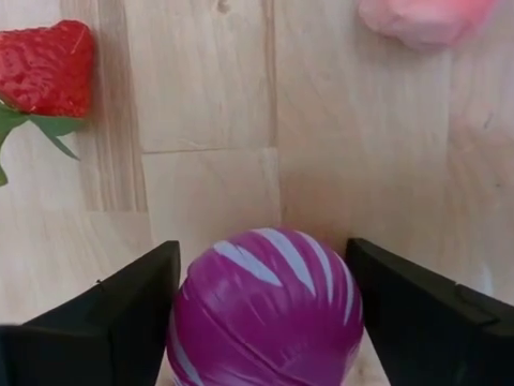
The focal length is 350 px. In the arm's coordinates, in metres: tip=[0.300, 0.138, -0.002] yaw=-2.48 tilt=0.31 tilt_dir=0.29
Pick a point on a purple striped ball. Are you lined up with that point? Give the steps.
Purple striped ball: at (267, 306)
Where the gripper would land: (262, 253)
Offset right in the image ≈ 0.008 m
Offset up in the image ≈ 0.002 m
Image right, in the arm's axes = (cos(yaw), sin(yaw)) = (cos(-2.48), sin(-2.48)) = (-0.789, -0.614)
Image up, in the arm's axes = (-sin(yaw), cos(yaw)) = (0.614, -0.789)
Move = offset right * image right + offset up * image up = 0.008 * (-0.789, -0.614) + 0.002 * (0.614, -0.789) = (-0.005, -0.006) m
Goal = tip + move = (0.300, 0.138) + (-0.005, -0.006) = (0.295, 0.132) m
Length of the move = sqrt((-0.005)^2 + (-0.006)^2) = 0.008 m
Lined up (within 0.02 m)? 0.008 < 0.02, so yes
